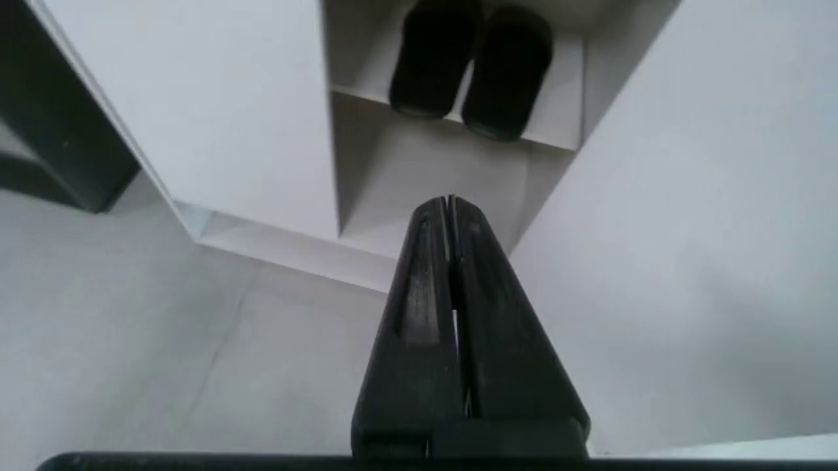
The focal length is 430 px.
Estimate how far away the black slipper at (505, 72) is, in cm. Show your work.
True span ≈ 8.9 cm
Edges: (475, 62), (541, 84)
Span in the image = √((541 − 475)² + (84 − 62)²) = 70 px
Distance = focal length × true span ÷ span in the image = 430 × 8.9 ÷ 70 = 54.7 cm
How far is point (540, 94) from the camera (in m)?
0.54
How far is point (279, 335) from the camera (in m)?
0.82
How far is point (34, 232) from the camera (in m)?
0.83
